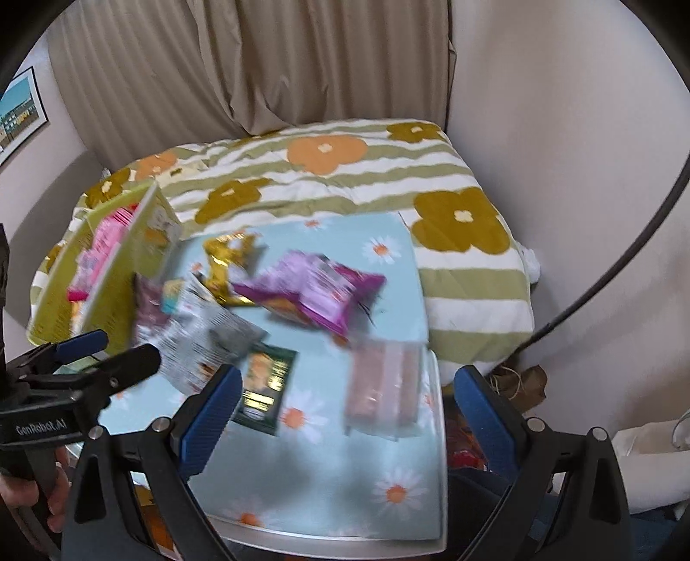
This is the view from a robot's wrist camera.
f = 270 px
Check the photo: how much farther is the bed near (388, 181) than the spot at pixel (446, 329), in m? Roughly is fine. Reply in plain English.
Taking the spot at pixel (446, 329) as the reference, the bed near (388, 181) is farther away by 0.22 m.
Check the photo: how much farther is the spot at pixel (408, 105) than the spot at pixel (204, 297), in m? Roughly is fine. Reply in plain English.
Taking the spot at pixel (204, 297) as the reference, the spot at pixel (408, 105) is farther away by 0.84 m.
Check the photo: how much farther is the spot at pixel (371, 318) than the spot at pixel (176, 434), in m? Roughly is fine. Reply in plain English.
Taking the spot at pixel (176, 434) as the reference, the spot at pixel (371, 318) is farther away by 0.24 m.
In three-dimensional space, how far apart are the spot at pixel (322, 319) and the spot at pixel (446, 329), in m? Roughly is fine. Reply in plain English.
Taking depth into account, the spot at pixel (322, 319) and the spot at pixel (446, 329) are 0.38 m apart.
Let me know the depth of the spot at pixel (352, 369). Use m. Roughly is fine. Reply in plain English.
The spot at pixel (352, 369) sits 0.25 m from the camera.
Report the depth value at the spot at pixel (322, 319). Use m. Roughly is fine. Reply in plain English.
The spot at pixel (322, 319) lies at roughly 0.24 m from the camera.
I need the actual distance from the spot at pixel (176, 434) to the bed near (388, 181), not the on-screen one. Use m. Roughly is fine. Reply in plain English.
Measured in 3D, the distance from the spot at pixel (176, 434) to the bed near (388, 181) is 0.80 m.
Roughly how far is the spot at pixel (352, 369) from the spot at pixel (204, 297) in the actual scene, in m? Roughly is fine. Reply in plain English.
Between the spot at pixel (352, 369) and the spot at pixel (204, 297), the distance is 0.18 m.
